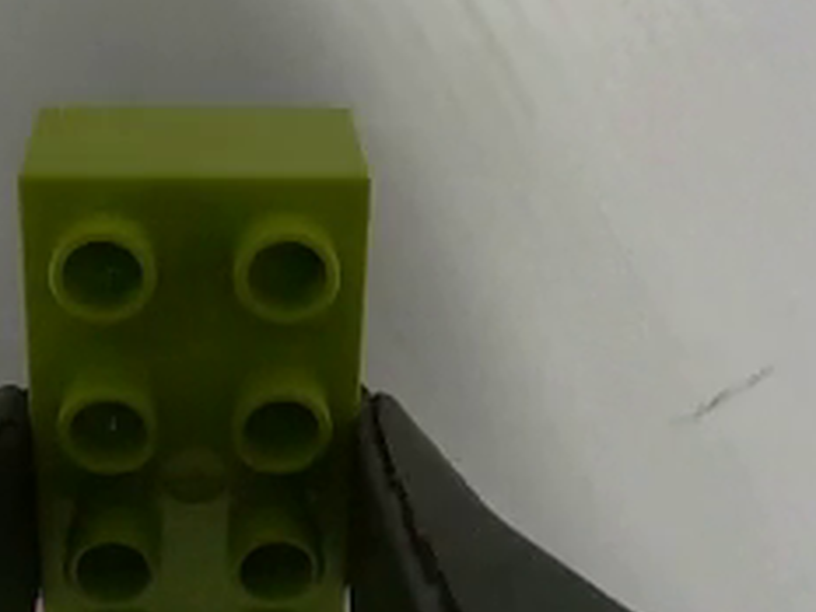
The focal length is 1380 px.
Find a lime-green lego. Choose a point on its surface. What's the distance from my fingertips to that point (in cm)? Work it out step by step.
Where the fingertips would meet: at (198, 421), depth ~ 14.9 cm
Lime-green lego: at (190, 232), depth ~ 12.4 cm
Ahead = object depth - fingertip depth = 12.4 - 14.9 = -2.5 cm
Right of the fingertips ~ 0.0 cm
Down from the fingertips ~ -2.0 cm
Distance = sqrt(ahead**2 + right**2 + down**2) = sqrt((-2.5)**2 + 0.0**2 + (-2.0)**2) = 3.2 cm
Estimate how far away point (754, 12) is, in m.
0.181
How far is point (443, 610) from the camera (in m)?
0.088
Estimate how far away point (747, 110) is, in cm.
18.5
